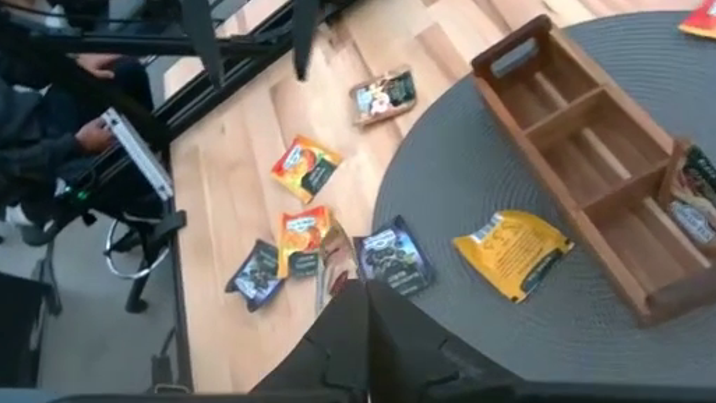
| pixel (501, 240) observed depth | 15in |
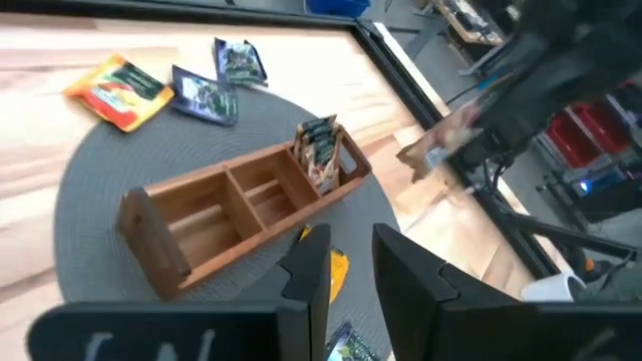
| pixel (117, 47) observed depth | 13in |
